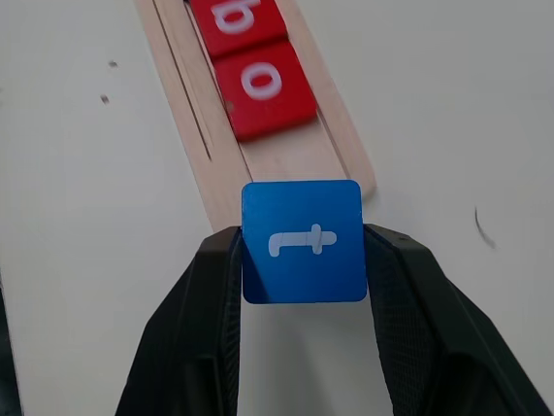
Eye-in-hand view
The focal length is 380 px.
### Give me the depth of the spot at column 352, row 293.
3.7 in

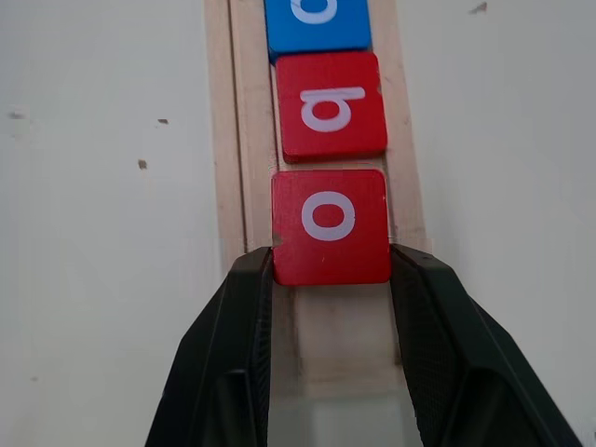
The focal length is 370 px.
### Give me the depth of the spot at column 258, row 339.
2.6 in

